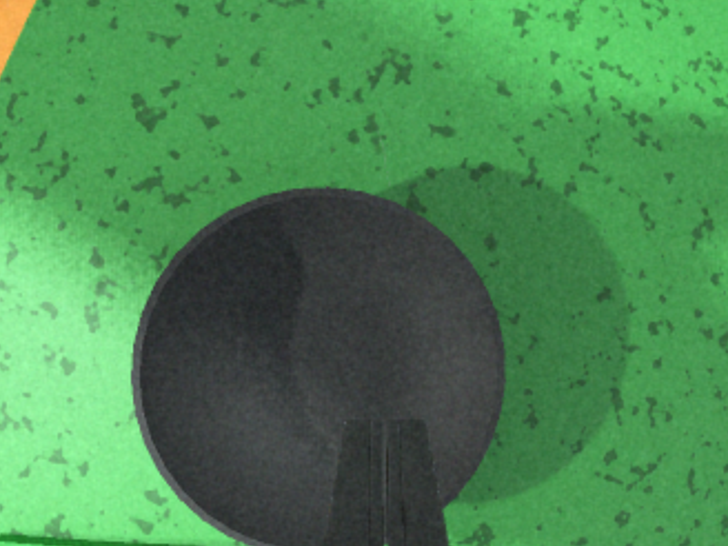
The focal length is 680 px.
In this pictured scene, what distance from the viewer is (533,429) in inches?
10.57

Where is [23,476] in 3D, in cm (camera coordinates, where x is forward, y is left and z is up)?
(23.8, 13.8, -7.7)

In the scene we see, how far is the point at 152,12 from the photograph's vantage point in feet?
0.798

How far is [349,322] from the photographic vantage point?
25.2 cm

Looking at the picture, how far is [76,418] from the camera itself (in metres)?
0.242

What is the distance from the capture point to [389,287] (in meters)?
0.252

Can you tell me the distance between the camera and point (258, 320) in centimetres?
24.8

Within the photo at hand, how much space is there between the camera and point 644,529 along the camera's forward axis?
27.8cm

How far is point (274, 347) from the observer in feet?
0.815

